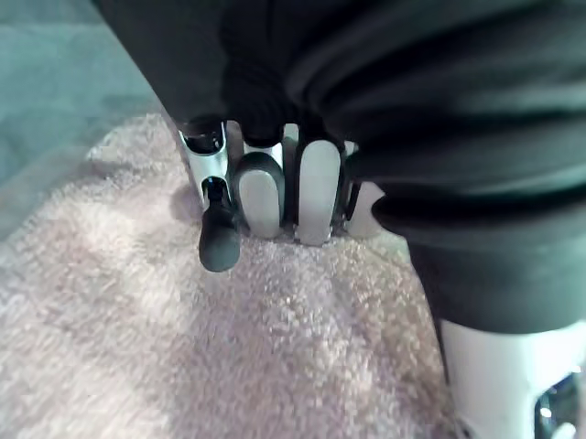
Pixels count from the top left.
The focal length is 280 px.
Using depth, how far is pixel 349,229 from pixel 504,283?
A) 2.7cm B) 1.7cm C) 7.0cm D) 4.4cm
C
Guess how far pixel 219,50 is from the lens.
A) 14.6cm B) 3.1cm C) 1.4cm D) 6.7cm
D
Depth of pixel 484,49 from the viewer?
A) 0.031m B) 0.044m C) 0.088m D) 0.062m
B
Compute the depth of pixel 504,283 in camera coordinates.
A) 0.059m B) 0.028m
A
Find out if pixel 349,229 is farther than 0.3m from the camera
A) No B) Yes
A
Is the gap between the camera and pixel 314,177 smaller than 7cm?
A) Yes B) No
B
